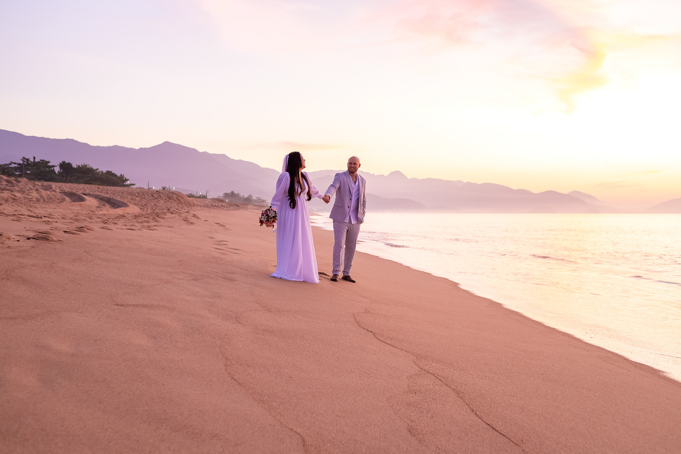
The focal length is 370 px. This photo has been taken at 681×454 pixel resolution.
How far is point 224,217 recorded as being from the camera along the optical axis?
18.6 meters

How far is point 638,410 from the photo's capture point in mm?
2266

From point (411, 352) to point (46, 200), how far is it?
44.8 feet

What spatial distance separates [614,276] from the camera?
9.91 m

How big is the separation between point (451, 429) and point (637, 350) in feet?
10.2

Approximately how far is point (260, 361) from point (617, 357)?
10.5 feet

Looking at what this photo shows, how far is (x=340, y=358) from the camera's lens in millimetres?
2479

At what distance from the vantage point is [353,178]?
6105mm

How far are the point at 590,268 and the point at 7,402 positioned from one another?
13.6 metres

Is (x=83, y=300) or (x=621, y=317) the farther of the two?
(x=621, y=317)

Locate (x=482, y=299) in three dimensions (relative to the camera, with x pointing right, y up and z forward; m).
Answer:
(2.22, -1.13, 5.81)

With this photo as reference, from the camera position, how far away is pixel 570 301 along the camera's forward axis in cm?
624

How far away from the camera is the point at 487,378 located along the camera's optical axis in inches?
96.3

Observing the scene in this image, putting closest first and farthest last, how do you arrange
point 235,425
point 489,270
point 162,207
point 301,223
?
1. point 235,425
2. point 301,223
3. point 489,270
4. point 162,207

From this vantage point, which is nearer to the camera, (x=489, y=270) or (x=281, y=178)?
(x=281, y=178)

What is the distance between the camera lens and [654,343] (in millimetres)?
4039

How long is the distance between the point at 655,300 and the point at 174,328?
26.7 feet

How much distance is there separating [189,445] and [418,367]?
1.52 m

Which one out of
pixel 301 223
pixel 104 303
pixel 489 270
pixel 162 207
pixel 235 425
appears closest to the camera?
pixel 235 425

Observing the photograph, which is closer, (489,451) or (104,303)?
(489,451)

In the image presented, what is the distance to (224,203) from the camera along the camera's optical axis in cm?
3662

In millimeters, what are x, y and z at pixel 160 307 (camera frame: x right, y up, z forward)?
(-1401, -627, 2881)

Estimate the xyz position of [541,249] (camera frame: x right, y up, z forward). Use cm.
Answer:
(974, -107, 1792)
